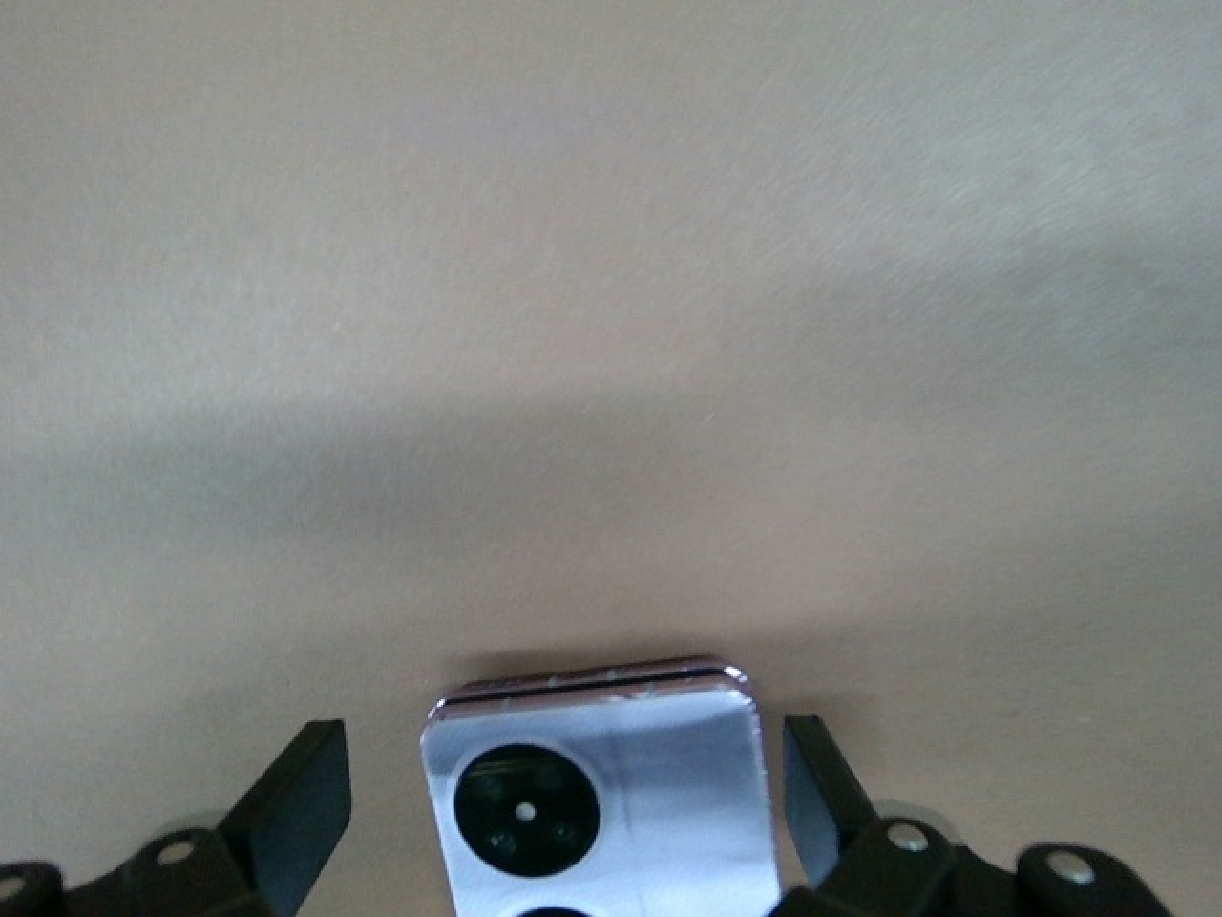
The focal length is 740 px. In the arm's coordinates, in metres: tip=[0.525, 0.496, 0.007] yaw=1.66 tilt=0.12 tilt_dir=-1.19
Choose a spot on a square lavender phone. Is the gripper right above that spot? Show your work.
Square lavender phone: at (610, 795)
Going straight down, the gripper lands at: (567, 730)
Offset right in the picture ≈ 0.011 m
Offset up in the picture ≈ -0.008 m
Picture right, in the arm's axes = (cos(yaw), sin(yaw)) = (cos(1.66), sin(1.66)) = (-0.089, 0.996)
Picture up, in the arm's axes = (-sin(yaw), cos(yaw)) = (-0.996, -0.089)
Move = offset right × picture right + offset up × picture up = 0.011 × (-0.089, 0.996) + (-0.008) × (-0.996, -0.089) = (0.007, 0.012) m
Goal = tip + move = (0.525, 0.496) + (0.007, 0.012) = (0.532, 0.508) m
Length of the move = √(0.007² + 0.012²) = 0.014 m
Lined up (within 0.02 m)? 0.014 < 0.02, so yes
